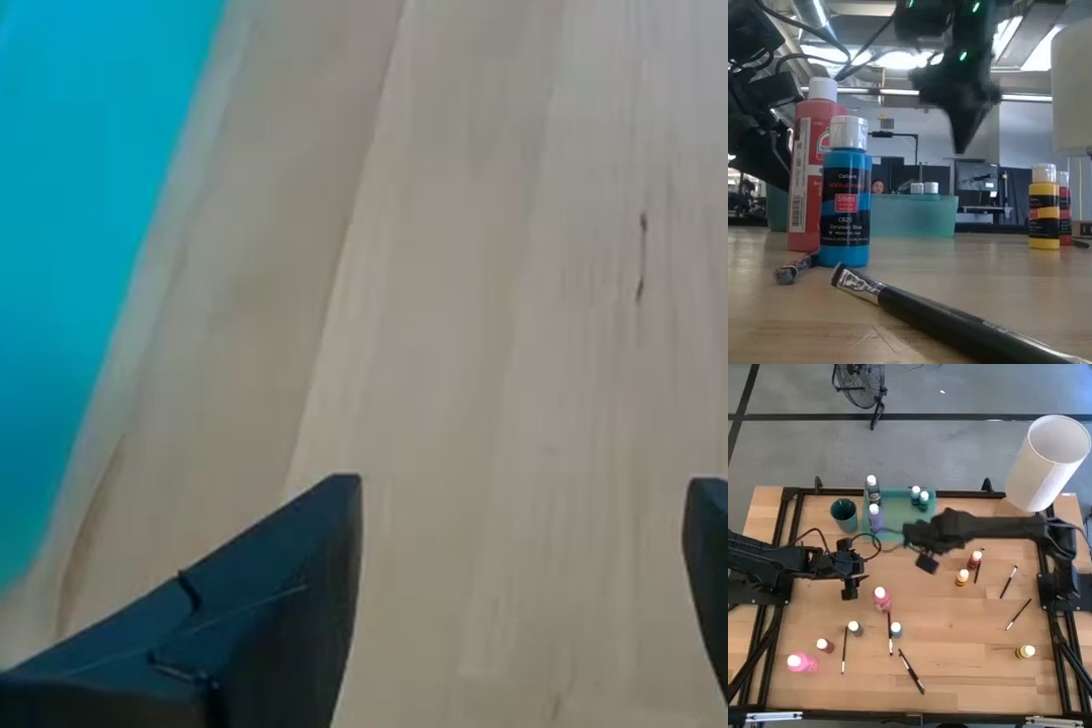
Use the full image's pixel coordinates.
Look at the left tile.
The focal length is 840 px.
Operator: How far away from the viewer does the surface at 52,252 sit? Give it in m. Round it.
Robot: 0.20 m
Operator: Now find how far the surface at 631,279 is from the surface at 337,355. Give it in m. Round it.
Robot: 0.07 m
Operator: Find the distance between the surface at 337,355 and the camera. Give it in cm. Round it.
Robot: 20 cm
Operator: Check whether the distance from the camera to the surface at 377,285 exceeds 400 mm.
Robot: no
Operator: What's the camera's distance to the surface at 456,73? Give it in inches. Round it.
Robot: 9 in
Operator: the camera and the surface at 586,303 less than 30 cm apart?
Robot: yes
